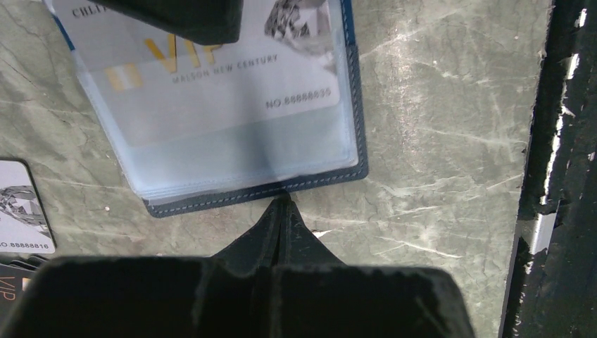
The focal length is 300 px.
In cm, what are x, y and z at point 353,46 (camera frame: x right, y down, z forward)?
(2.2, -4.8, 11.6)

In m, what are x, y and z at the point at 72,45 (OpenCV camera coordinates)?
(-0.077, -0.043, 0.103)

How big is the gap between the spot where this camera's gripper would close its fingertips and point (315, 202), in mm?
16

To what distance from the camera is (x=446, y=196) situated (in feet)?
0.508

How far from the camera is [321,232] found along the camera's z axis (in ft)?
0.532

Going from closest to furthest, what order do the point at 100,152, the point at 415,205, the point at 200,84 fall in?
1. the point at 200,84
2. the point at 100,152
3. the point at 415,205

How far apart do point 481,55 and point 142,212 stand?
168 mm

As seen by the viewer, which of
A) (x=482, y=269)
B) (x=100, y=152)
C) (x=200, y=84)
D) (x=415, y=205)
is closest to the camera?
(x=200, y=84)

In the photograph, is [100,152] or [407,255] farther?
[407,255]

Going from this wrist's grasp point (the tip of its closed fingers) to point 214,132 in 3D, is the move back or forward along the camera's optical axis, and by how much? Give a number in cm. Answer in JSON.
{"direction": "back", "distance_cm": 2.9}

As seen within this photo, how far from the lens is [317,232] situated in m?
0.162

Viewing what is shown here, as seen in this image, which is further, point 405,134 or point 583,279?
point 583,279

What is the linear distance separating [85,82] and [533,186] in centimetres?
20.8

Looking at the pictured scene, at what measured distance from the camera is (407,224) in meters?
0.163

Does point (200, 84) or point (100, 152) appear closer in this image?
point (200, 84)

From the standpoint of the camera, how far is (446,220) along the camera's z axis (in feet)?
0.532

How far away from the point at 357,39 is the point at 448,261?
0.137 meters

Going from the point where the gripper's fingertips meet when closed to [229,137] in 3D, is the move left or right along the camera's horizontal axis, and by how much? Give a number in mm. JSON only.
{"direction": "left", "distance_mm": 21}

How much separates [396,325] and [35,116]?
157mm

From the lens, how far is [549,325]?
0.693 ft

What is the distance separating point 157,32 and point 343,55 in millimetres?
65

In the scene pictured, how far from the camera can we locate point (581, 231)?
6.68 inches

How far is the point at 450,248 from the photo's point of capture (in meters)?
0.173

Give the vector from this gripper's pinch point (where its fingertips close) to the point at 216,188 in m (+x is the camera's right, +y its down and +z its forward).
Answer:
(-0.030, -0.010, -0.015)

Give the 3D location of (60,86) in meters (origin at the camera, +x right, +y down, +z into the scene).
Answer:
(-0.094, -0.033, 0.120)

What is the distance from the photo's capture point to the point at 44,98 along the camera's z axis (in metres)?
0.122

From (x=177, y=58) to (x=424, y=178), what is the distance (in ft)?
0.397
